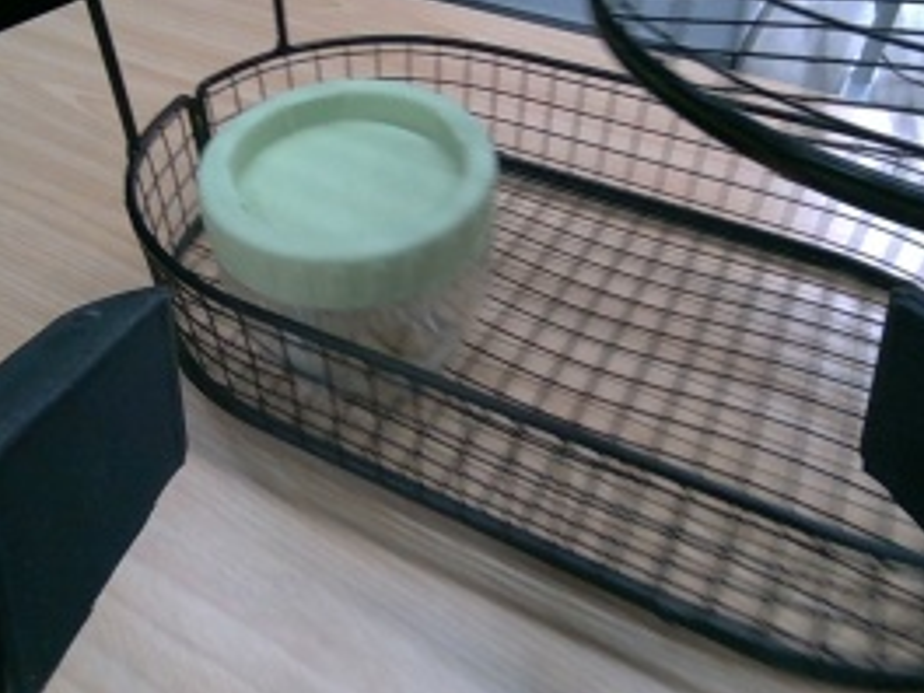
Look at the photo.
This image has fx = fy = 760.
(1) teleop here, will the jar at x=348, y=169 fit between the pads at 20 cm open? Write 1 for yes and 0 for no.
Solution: 1
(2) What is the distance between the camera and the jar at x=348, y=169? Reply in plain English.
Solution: The jar at x=348, y=169 is at a depth of 213 mm.
